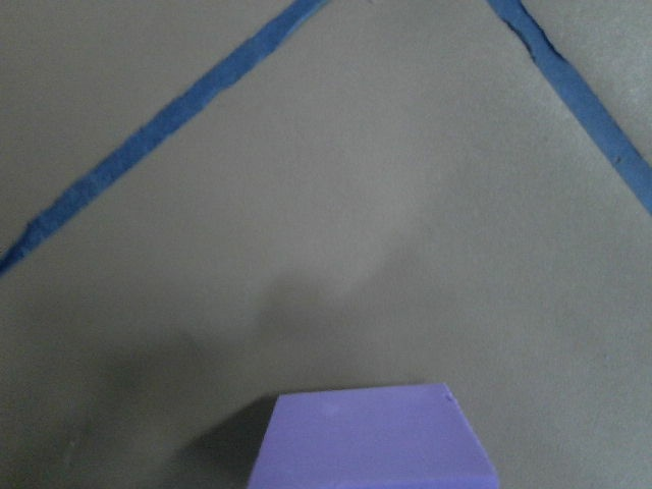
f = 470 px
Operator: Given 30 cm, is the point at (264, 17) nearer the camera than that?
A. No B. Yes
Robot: B.
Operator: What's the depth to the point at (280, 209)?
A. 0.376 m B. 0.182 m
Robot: B.
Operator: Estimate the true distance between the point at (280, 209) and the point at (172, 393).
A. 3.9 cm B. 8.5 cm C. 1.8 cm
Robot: B.
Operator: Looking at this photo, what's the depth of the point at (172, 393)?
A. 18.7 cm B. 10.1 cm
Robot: A.
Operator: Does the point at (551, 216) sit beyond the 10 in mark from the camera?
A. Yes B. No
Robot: B.
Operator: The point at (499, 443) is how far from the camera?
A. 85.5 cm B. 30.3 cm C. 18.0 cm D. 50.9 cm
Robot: C.
